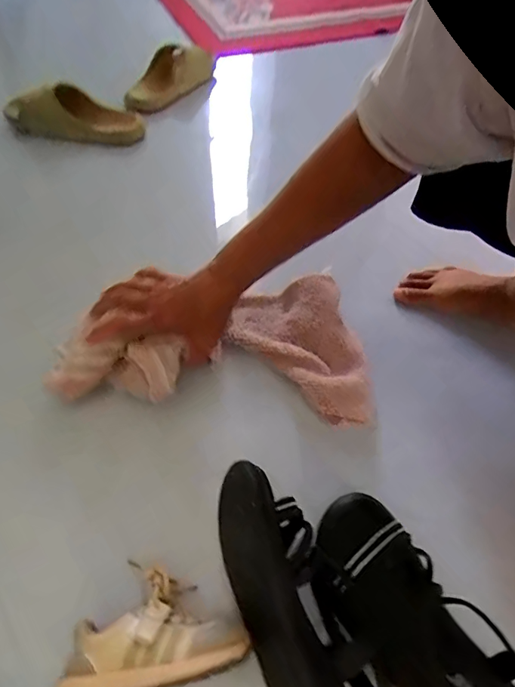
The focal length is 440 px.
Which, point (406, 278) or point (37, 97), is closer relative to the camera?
point (406, 278)

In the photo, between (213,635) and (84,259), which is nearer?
(213,635)

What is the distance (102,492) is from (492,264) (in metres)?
0.655

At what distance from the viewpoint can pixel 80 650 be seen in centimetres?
36.9

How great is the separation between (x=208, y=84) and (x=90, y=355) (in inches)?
32.98

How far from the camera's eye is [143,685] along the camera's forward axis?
343 millimetres

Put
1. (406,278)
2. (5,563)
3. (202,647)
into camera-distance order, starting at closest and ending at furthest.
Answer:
1. (202,647)
2. (5,563)
3. (406,278)

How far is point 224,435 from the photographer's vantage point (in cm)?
64.5

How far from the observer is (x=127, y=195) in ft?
3.092

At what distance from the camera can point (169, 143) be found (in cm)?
102.1

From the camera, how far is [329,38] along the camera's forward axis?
1341 millimetres

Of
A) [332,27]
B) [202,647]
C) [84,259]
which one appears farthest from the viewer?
[332,27]

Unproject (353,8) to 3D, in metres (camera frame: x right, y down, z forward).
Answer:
(0.302, -1.052, 1.384)

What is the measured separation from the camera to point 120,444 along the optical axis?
587 mm

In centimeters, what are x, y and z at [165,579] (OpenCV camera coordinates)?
(-8.6, 22.1, 41.2)

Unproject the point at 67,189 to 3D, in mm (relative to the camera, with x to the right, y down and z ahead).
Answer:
(-327, -264, 759)

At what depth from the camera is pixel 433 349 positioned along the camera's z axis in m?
0.696

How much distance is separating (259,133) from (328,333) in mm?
2191

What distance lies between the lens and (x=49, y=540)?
566 millimetres

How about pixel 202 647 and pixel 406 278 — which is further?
pixel 406 278

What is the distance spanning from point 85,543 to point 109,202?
2.113 ft

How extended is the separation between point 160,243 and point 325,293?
692 millimetres

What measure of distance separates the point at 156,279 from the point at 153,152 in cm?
55.9
